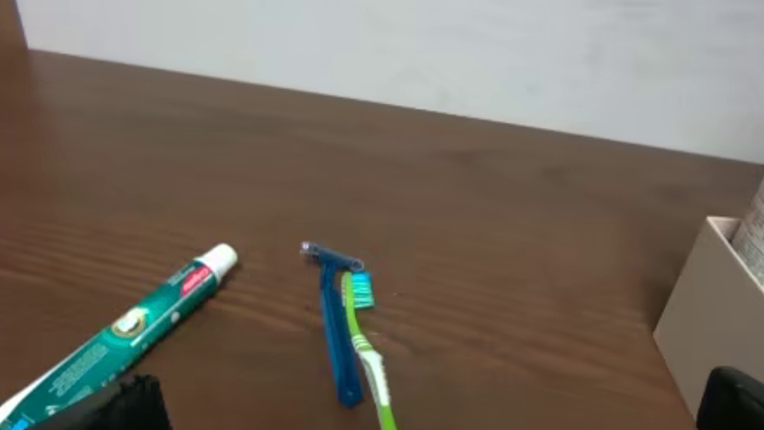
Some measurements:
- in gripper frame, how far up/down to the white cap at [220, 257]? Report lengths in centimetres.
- 11.2 centimetres down
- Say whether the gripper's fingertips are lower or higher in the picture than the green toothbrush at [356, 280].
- Lower
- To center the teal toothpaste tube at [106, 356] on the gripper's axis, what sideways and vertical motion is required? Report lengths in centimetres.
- 15.8 centimetres to the left; 12.3 centimetres down
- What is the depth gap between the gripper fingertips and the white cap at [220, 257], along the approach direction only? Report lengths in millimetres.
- 225 millimetres
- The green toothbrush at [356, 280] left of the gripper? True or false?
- True
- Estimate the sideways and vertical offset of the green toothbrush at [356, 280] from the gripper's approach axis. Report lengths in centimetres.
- 4.0 centimetres to the left; 13.1 centimetres down
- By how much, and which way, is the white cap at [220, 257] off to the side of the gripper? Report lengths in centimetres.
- 12.3 centimetres to the left
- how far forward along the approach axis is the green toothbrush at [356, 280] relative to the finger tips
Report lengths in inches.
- 9.0 inches
